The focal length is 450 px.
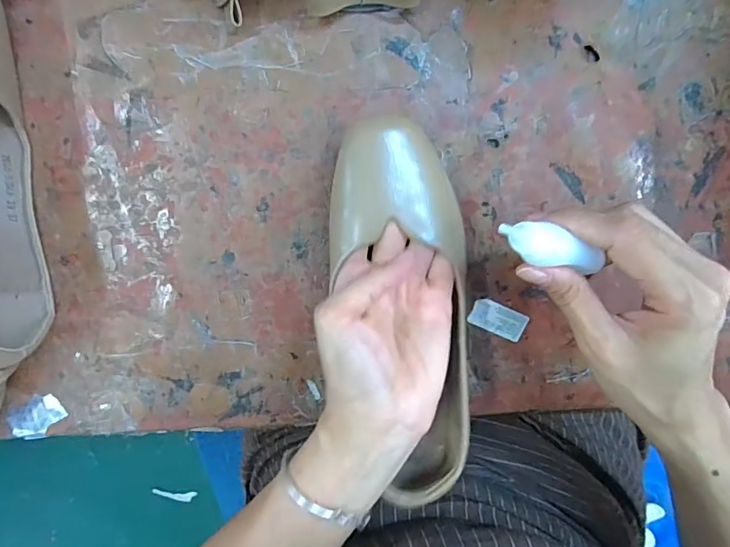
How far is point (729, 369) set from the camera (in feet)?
1.079

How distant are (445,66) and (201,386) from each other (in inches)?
10.75

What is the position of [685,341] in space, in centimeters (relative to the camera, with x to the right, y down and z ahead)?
(14.1, 3.0, 20.6)

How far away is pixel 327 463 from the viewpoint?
23.4 cm

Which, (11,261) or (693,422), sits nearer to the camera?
(693,422)

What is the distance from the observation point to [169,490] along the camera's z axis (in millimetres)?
1109

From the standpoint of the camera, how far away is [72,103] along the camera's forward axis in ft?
0.912

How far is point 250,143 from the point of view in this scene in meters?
0.287

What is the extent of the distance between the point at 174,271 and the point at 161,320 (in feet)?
0.118

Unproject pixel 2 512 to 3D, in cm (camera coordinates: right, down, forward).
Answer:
(-91.1, 59.9, 110.4)

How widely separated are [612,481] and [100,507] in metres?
1.227

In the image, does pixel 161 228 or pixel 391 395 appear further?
pixel 161 228

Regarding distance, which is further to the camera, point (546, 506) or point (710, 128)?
point (546, 506)

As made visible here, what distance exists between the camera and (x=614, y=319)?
0.747ft

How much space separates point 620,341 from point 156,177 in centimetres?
28.6

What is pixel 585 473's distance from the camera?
38.0cm

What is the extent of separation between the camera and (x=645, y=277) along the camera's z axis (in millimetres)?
205

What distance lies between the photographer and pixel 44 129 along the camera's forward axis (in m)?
0.280

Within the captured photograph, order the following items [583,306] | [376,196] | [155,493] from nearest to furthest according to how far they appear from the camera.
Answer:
[583,306] < [376,196] < [155,493]

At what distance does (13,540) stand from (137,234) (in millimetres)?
1341

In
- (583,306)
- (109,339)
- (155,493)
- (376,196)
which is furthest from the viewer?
(155,493)

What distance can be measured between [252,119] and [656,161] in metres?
0.265

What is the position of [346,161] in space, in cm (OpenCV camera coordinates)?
(-1.1, -6.8, 26.9)
